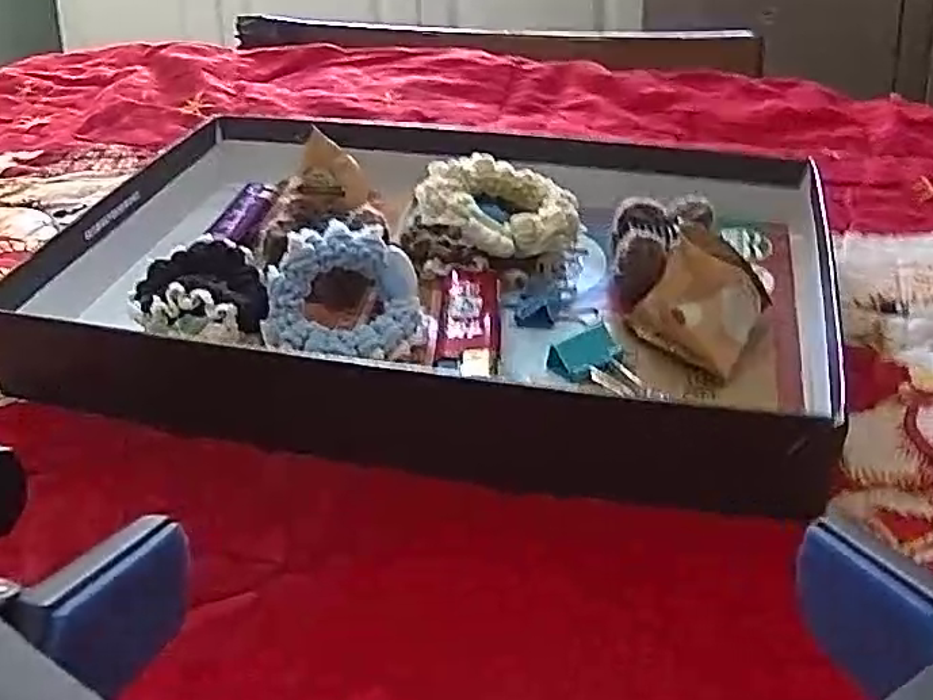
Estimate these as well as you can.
Imagine someone sliding the blue scrunchie seen at 312,251 over to the brown paper packet seen at 703,312. Right or left, in the image?
A. left
B. right
B
Is the brown paper packet seen at 703,312 to the right of the shallow black box seen at 56,324 or to the left of it, in the image?
A. left
B. right
B
Would the brown paper packet seen at 703,312 turn out too wide for fingers spreading to 100mm?
A. Yes
B. No
B
